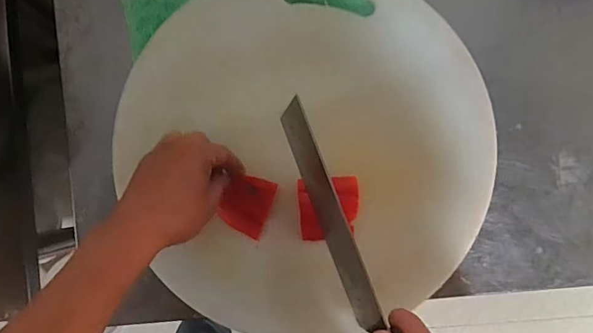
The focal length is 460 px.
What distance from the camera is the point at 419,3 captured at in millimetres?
484

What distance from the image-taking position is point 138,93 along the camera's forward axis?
0.450 meters

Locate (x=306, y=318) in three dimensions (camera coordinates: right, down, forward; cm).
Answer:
(0.9, 15.0, 44.8)

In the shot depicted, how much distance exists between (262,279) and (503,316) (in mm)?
1120

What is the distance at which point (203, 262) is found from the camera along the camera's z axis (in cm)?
43.6

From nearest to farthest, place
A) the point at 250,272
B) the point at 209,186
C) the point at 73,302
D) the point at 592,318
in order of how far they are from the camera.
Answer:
the point at 73,302, the point at 209,186, the point at 250,272, the point at 592,318

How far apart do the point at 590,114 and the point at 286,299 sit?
351 mm

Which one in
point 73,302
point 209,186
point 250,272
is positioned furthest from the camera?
point 250,272

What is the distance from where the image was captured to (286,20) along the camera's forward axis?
1.557 feet

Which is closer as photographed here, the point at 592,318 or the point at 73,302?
the point at 73,302

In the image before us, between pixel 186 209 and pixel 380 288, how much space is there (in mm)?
206

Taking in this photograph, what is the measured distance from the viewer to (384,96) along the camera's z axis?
18.24 inches

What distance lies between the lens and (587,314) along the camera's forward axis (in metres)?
1.355

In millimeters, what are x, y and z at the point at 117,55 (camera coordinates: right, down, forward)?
(-196, -121, 492)

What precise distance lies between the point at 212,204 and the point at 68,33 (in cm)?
26.4

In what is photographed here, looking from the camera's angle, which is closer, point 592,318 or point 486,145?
point 486,145

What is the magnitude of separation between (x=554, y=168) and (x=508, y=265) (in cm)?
10.7

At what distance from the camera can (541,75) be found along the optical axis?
0.490 m

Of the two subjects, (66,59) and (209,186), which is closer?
(209,186)

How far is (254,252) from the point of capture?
0.451 m

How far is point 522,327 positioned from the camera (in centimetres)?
133.4

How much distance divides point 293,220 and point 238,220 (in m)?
0.056

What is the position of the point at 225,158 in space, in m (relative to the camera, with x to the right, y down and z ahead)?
(-0.065, -0.007, 0.407)
